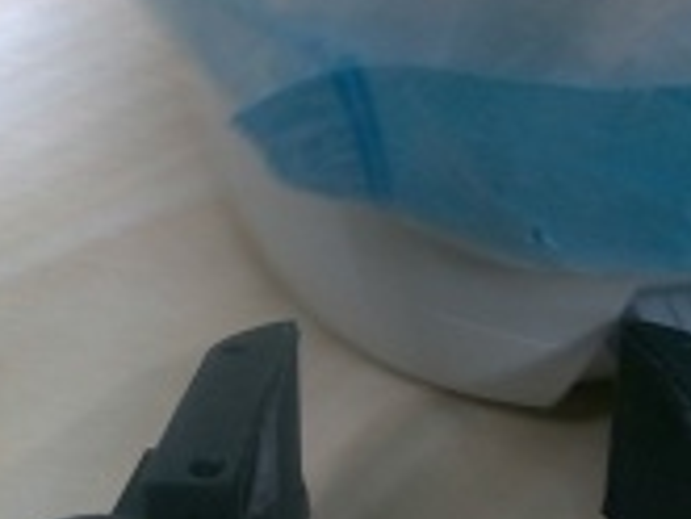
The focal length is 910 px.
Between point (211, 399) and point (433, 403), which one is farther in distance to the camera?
point (433, 403)

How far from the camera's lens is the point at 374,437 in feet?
0.415

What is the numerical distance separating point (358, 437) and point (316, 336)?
1.7 centimetres

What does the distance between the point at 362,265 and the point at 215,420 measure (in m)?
0.040

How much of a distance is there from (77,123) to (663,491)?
0.123 m

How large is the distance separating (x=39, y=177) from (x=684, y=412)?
117 millimetres

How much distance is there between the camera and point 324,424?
0.124 metres

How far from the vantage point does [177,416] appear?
8.3 centimetres

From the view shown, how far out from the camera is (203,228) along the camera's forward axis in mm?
156

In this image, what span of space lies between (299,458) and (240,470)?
0.91 inches

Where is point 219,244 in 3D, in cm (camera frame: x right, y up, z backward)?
(-2.1, 0.2, -15.3)

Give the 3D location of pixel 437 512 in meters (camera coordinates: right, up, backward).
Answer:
(0.013, -0.036, -0.127)

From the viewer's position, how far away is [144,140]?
0.166m

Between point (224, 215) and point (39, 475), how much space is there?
2.10 inches

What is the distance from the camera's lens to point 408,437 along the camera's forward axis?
4.99 inches

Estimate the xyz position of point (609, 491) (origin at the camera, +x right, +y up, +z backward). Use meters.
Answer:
(0.032, -0.028, -0.107)

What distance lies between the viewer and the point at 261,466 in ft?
0.265

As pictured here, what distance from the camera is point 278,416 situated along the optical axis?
8.8 centimetres

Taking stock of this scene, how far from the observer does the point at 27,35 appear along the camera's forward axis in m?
0.181
